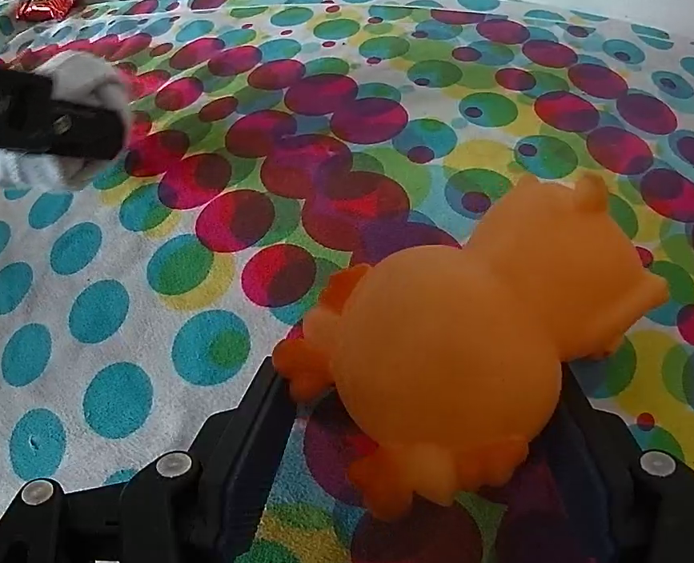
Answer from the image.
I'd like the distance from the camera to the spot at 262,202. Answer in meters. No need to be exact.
Roughly 0.17 m.

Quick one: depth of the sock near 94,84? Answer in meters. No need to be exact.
Roughly 0.16 m.

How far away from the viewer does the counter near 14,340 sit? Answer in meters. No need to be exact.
Roughly 0.15 m.

